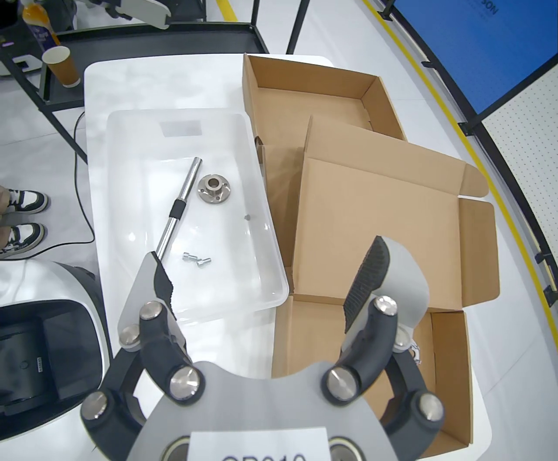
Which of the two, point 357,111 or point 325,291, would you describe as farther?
point 357,111

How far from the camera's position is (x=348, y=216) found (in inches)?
12.52

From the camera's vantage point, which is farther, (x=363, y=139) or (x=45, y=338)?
(x=45, y=338)

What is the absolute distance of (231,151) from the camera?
39.4 centimetres

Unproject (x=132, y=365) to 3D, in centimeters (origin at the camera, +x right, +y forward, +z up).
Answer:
(-5.0, 7.4, -4.9)

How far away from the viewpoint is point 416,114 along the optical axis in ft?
5.03

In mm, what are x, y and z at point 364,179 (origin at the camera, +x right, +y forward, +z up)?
(149, 334, 77)

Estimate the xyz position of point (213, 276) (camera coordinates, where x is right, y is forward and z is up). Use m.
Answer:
(-0.090, 0.329, -0.077)

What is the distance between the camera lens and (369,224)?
1.056 ft

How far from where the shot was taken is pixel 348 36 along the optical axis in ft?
5.75

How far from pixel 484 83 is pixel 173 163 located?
231.5 cm

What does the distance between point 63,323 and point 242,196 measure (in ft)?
1.96

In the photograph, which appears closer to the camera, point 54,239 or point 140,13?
point 140,13

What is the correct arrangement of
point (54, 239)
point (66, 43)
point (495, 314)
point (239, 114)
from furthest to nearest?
point (495, 314)
point (54, 239)
point (66, 43)
point (239, 114)

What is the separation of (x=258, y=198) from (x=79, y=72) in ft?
2.60

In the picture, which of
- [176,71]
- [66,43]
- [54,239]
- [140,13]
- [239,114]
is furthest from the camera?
[54,239]

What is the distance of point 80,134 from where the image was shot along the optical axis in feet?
3.33

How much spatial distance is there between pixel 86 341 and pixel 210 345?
1.577 ft

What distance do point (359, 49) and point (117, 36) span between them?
73.28 inches

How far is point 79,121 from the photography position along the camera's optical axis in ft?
3.41

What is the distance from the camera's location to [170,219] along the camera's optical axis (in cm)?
33.7

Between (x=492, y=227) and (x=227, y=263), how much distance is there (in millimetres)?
434

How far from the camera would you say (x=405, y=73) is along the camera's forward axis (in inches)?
66.94
